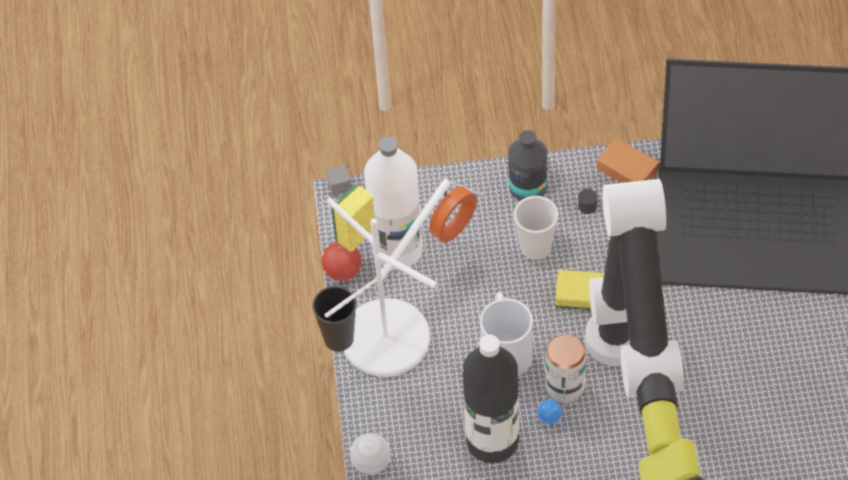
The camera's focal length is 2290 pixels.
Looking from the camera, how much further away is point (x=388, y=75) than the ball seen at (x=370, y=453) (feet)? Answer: 5.0
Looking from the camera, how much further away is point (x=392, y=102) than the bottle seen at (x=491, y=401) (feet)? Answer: 5.7
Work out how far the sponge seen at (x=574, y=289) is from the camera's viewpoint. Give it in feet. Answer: 12.9
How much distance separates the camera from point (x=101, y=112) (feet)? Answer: 17.6
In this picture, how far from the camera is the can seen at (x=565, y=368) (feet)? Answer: 12.3
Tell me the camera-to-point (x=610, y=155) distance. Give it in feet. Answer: 13.4
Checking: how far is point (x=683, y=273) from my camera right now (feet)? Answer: 13.0
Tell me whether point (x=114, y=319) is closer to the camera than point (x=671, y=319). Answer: no
